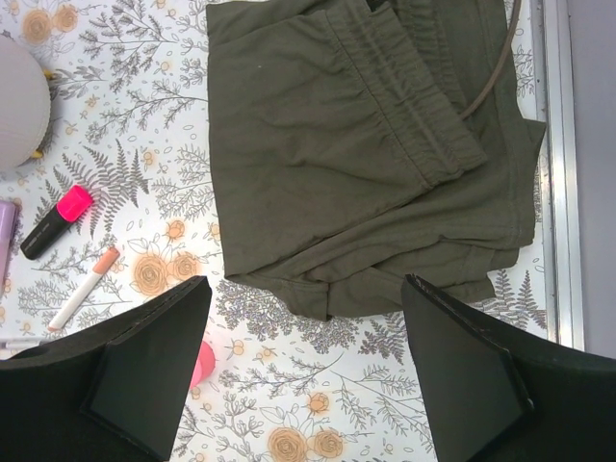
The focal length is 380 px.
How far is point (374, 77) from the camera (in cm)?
30.5
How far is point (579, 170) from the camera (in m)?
0.32
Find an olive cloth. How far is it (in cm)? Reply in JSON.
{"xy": [358, 180], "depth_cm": 31.9}
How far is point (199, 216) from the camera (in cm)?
38.0
